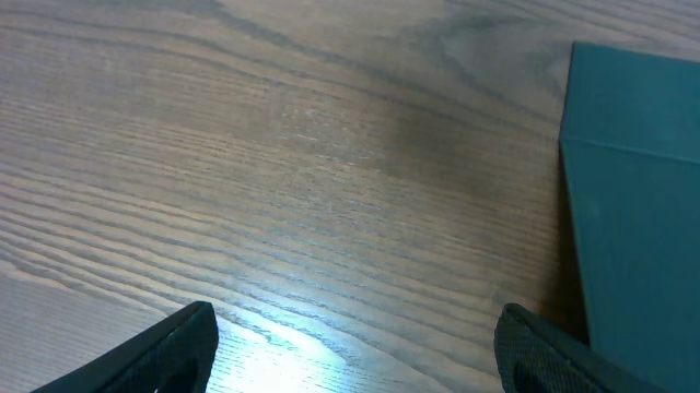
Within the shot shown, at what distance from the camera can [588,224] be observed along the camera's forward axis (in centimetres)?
25.8

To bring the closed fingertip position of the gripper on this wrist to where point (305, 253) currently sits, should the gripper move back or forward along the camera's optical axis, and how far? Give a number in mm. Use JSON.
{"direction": "forward", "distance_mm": 169}

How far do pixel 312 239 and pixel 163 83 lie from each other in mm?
173

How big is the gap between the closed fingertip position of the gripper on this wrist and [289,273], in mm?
176

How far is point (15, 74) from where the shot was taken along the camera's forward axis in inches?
11.29

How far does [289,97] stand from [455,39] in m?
0.138

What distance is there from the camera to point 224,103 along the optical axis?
10.95 inches

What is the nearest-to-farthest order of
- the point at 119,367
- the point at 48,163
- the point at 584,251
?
the point at 119,367, the point at 584,251, the point at 48,163

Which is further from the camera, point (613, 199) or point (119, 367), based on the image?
point (613, 199)

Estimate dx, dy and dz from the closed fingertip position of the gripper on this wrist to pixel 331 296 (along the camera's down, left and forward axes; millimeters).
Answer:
(39, 14, 165)

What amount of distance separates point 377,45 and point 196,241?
207mm

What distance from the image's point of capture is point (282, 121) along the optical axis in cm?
27.5

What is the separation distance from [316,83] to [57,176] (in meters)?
0.217

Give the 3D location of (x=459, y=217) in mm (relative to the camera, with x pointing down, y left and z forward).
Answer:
(15, -79, 263)

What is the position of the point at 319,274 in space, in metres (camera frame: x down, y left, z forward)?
(0.057, 0.024, 0.262)

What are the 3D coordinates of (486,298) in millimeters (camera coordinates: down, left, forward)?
(74, -96, 256)

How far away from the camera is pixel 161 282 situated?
0.266m

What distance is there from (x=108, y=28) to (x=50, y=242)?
0.583 feet

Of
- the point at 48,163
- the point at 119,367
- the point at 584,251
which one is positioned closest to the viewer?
the point at 119,367

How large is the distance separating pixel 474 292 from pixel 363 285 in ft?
0.263

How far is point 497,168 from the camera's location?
10.45 inches

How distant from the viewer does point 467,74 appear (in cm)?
27.4

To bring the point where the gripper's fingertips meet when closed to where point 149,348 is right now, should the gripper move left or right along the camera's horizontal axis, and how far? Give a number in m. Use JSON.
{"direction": "left", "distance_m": 0.038}

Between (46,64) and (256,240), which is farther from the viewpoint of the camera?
(46,64)

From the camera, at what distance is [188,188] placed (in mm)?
272

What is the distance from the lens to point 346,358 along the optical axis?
0.256 m

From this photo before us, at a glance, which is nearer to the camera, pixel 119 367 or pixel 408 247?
pixel 119 367
